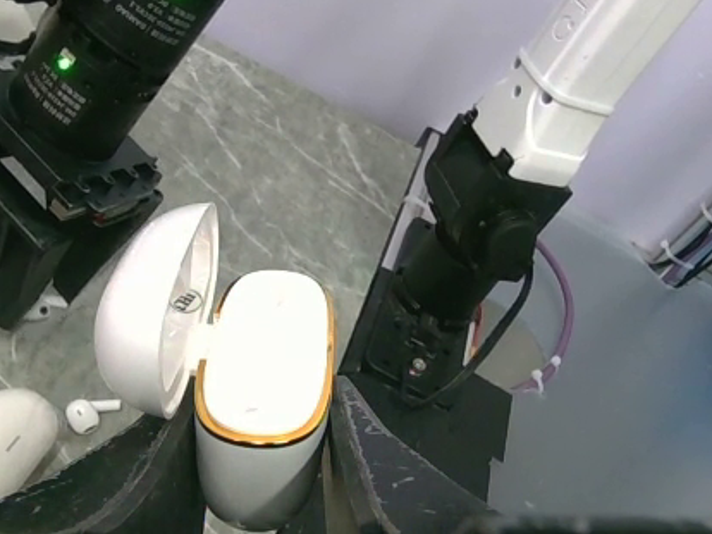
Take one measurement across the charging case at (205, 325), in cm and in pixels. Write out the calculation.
Physical span ≈ 4.9 cm
Endpoints: (134, 241), (319, 460)
Span in the image = √((319 - 134)² + (460 - 241)²) = 287 px
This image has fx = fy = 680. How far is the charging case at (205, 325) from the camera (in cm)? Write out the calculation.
Depth = focal length × physical span / span in the image = 680 × 4.9 / 287 = 11.6 cm
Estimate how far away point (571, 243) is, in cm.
68.8
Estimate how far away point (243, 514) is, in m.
0.114
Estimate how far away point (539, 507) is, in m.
0.432
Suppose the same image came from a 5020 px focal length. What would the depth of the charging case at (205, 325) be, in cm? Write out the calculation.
Depth = focal length × physical span / span in the image = 5020 × 4.9 / 287 = 85.7 cm
